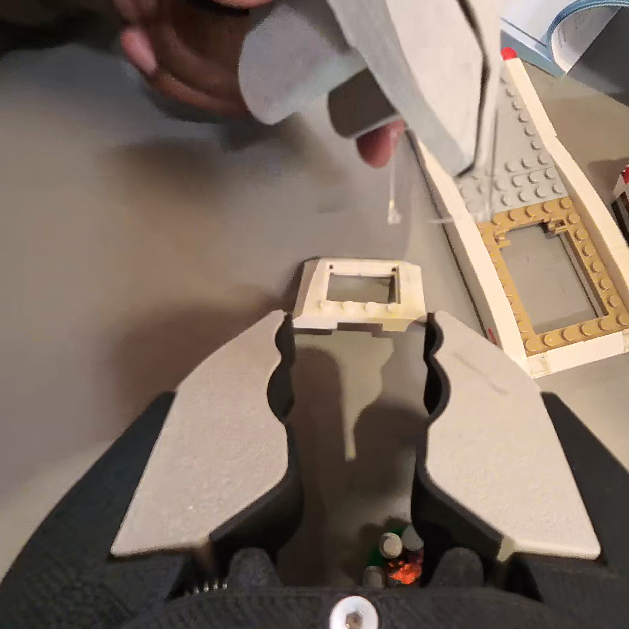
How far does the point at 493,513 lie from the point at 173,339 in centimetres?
14.0

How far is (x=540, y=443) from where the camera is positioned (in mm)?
73

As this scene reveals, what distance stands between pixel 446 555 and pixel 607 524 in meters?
0.03

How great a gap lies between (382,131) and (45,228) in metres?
0.15

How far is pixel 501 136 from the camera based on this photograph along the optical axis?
0.18 meters

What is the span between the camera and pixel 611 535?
0.182 ft

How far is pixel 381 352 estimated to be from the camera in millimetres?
161

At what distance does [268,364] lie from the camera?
0.10 meters

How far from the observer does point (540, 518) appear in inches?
2.34

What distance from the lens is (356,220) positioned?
0.602 ft

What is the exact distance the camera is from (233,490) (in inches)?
2.78

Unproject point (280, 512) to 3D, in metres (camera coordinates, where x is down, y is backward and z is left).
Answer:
(0.035, -0.071, 0.005)

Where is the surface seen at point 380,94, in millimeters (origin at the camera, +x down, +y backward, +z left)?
(-67, -129, -22)

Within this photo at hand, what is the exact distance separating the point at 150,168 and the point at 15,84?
0.283 feet

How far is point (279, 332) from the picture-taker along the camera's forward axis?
11.7cm

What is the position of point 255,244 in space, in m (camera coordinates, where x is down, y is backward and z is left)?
(-0.029, -0.183, 0.024)

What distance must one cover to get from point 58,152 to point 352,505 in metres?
0.20
